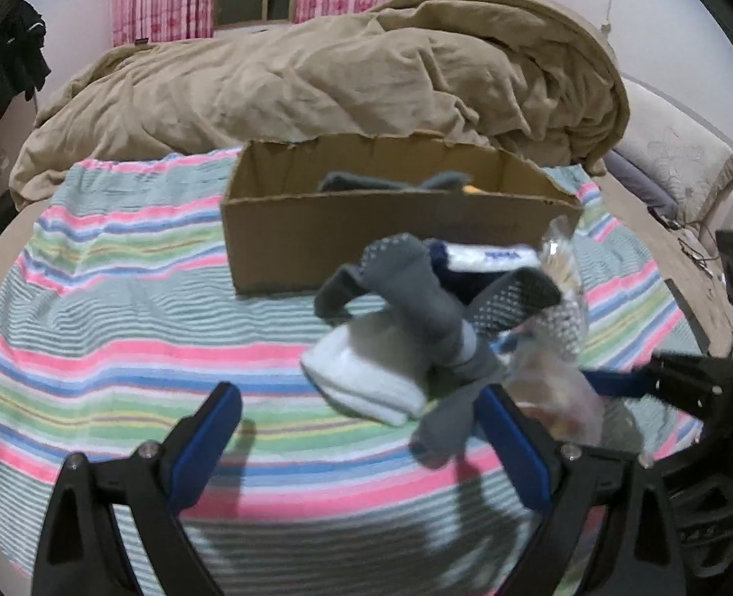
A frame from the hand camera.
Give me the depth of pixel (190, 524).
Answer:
About 86 millimeters
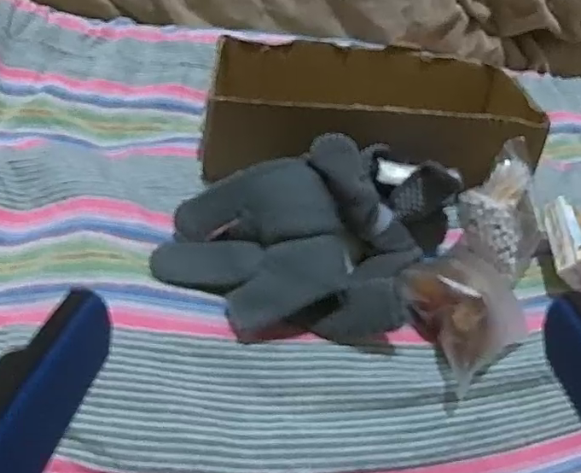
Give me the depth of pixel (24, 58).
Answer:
About 433 millimeters
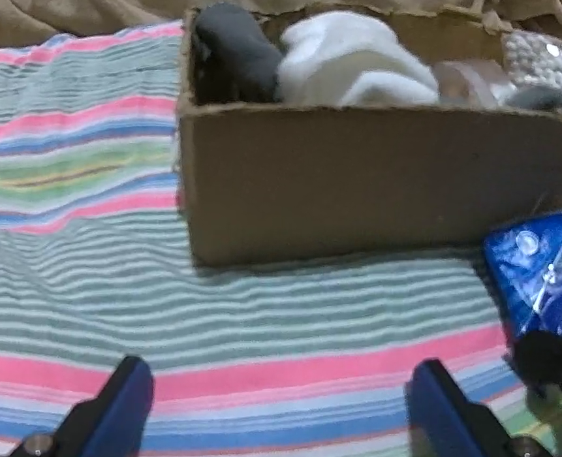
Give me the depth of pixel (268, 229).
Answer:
About 134 millimeters
